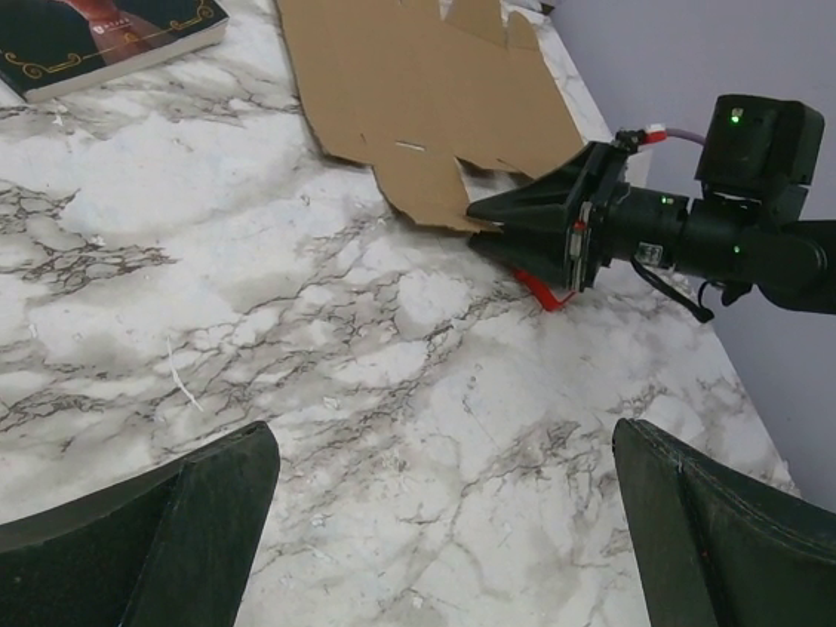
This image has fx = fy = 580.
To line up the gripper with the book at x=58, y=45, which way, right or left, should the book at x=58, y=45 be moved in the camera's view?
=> Right
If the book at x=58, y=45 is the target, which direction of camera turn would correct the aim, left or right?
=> Left
